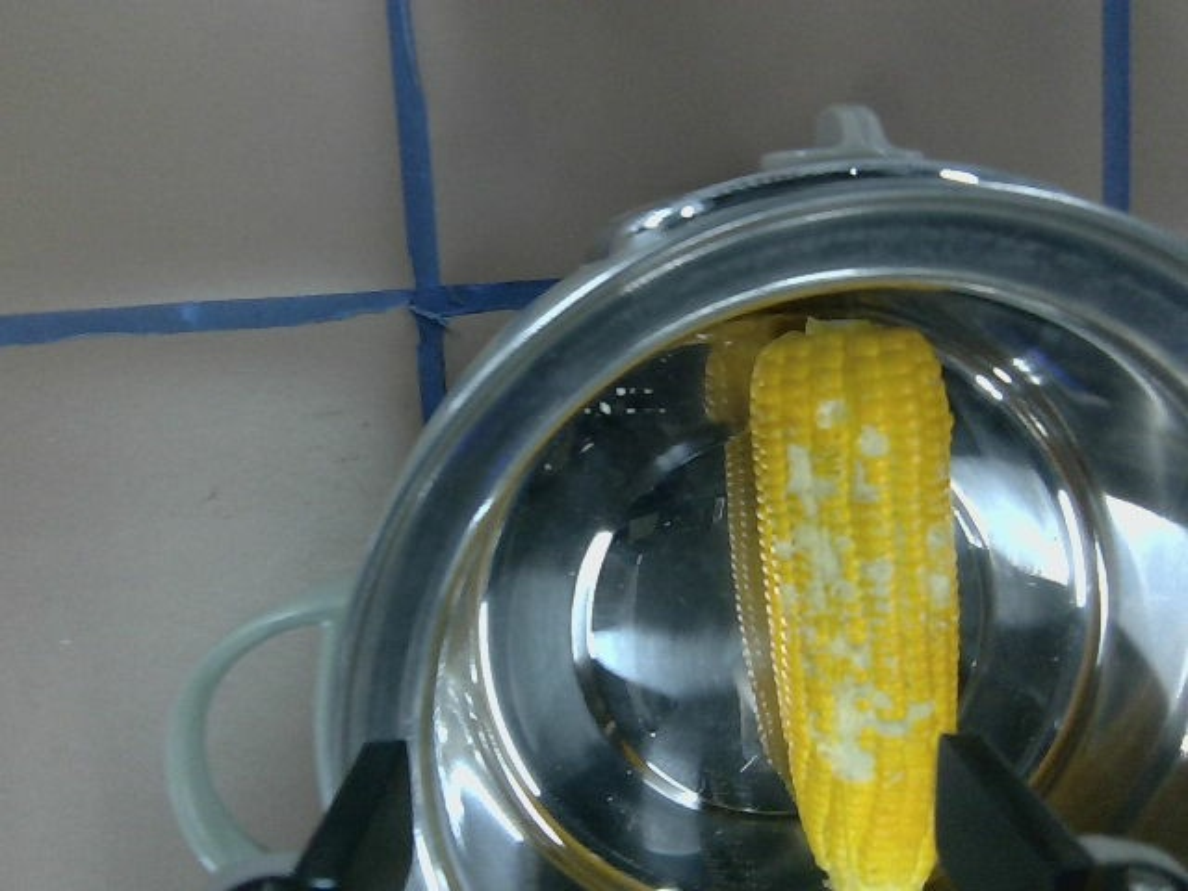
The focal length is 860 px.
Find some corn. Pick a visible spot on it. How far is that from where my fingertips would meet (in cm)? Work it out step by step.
Where the fingertips would meet: pixel (665, 756), depth ≈ 16.0 cm
Corn: pixel (851, 422), depth ≈ 21.5 cm
Ahead = object depth - fingertip depth = 21.5 - 16.0 = 5.5 cm
Right of the fingertips ≈ 5.1 cm
Down from the fingertips ≈ -6.4 cm
Straight-line distance = sqrt(ahead^2 + right^2 + down^2) = sqrt(5.5^2 + 5.1^2 + (-6.4)^2) = 9.9 cm
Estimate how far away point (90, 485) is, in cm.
30.8
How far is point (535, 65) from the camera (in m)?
0.30
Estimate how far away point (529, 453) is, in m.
0.19
